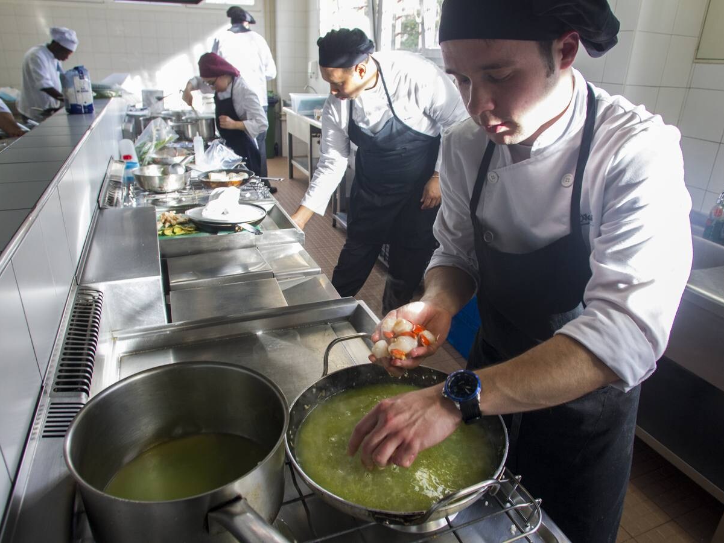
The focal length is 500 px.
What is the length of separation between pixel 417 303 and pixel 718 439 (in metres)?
1.73

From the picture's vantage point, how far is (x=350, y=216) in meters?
3.06

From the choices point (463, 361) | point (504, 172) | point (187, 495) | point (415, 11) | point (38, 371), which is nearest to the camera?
point (187, 495)

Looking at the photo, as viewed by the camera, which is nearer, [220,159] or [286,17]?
[220,159]

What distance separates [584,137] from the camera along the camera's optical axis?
3.57ft

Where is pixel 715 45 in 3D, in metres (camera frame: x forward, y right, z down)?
(2.28, 1.64, -1.05)

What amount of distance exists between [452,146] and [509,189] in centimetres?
22

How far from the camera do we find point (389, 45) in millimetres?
5434

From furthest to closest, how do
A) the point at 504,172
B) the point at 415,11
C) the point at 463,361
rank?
the point at 415,11 > the point at 463,361 > the point at 504,172

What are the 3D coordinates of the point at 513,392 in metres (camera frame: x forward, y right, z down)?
(0.88, 0.27, 0.21)

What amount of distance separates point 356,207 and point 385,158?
1.16 ft

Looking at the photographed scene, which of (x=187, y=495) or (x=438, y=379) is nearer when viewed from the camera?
(x=187, y=495)

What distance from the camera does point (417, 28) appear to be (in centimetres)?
488

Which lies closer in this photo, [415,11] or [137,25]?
[415,11]

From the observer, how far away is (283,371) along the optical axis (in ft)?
4.00

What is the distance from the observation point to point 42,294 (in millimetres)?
938

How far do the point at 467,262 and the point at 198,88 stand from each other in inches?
221

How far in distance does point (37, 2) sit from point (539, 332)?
8424mm

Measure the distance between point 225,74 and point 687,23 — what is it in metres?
3.52

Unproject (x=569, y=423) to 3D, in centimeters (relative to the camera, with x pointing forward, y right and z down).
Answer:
(125, 53, 38)

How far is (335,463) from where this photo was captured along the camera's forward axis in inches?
33.7

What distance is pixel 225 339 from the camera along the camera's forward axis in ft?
4.42

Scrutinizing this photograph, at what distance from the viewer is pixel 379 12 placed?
5.32 meters
